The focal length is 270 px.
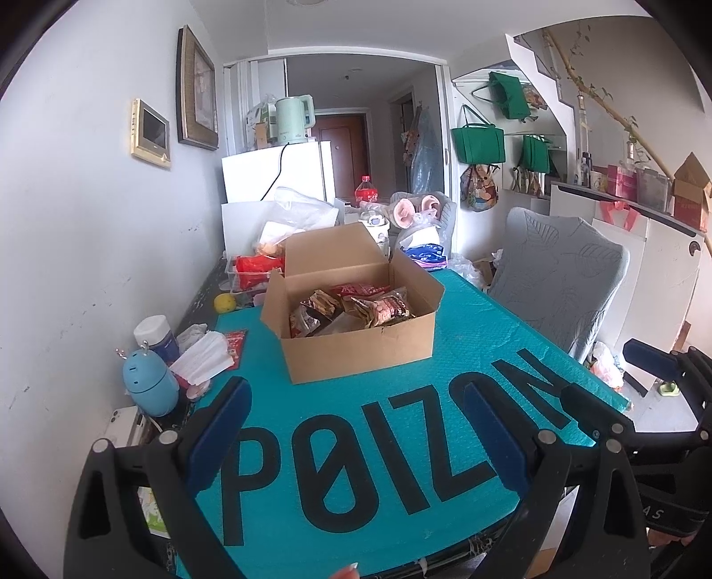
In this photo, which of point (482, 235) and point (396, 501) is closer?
point (396, 501)

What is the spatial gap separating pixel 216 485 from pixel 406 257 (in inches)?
19.85

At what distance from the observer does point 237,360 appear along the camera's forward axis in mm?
461

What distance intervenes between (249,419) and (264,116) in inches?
56.80

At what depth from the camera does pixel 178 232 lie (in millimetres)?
712

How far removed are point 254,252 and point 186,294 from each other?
26.0 cm

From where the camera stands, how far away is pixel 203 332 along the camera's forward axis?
0.516 m

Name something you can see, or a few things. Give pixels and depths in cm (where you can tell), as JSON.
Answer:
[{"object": "white jar", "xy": [155, 336], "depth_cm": 40.2}, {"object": "white cloth", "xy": [204, 359], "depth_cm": 42.8}, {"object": "snacks", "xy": [360, 309]}, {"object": "open cardboard box", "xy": [356, 352], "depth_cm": 39.5}, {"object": "grey chair", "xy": [556, 285], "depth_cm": 57.0}, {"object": "teal mat", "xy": [467, 339], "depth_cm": 47.2}]

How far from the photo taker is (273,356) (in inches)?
18.67

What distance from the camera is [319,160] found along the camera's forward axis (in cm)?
114.1

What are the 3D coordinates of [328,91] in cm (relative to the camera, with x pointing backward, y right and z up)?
(-246.9, -30.4, 242.8)

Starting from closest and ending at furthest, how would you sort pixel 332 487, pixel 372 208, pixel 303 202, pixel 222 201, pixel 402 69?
pixel 332 487, pixel 303 202, pixel 372 208, pixel 222 201, pixel 402 69

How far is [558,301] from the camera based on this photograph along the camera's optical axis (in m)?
0.558

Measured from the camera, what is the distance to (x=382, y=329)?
383mm

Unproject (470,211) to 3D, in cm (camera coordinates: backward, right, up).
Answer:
(-213.4, 100.0, 77.9)

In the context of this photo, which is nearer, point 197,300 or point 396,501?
point 396,501

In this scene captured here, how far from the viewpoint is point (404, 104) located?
8.800 feet

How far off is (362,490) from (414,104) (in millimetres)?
2980
